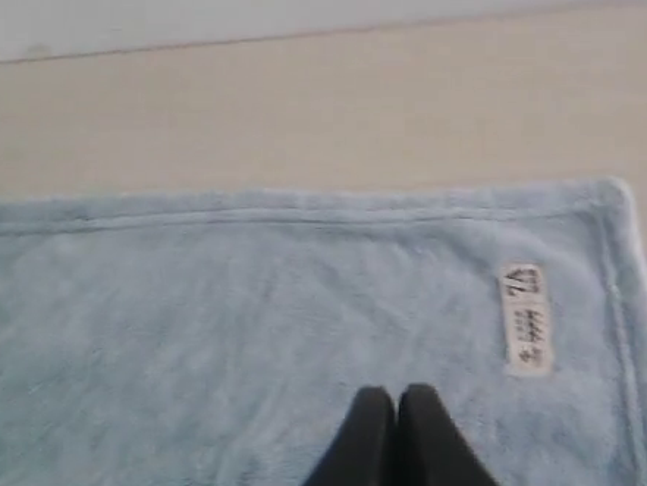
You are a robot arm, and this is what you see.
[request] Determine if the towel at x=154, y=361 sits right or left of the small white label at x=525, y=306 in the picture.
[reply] left
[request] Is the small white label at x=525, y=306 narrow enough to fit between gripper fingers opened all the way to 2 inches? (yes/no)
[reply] yes
